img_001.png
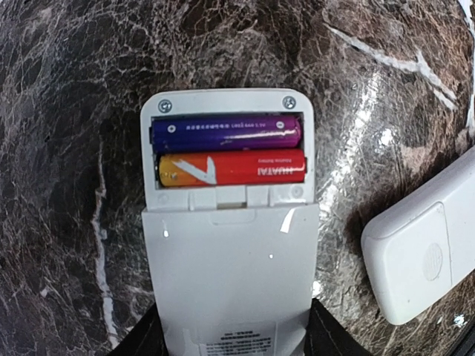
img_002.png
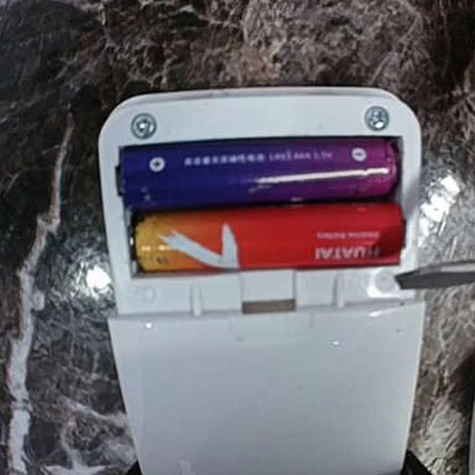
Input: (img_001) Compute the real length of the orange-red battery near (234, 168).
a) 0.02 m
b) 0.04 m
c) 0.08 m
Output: b
